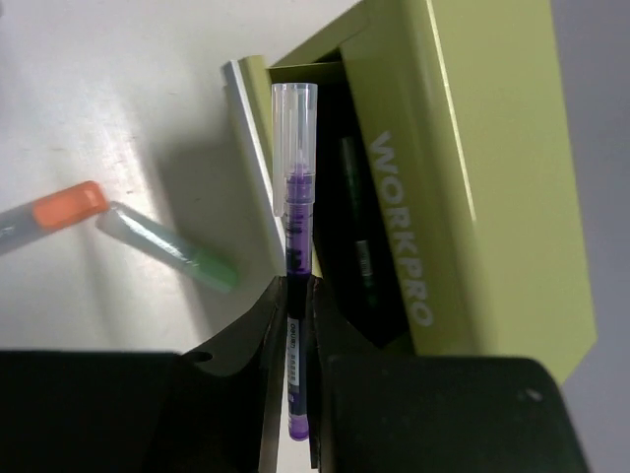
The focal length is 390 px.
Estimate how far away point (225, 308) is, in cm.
34.6
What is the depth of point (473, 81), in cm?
21.1
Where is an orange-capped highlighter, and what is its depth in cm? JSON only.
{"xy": [27, 222], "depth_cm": 25.2}
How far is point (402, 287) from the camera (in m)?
0.26
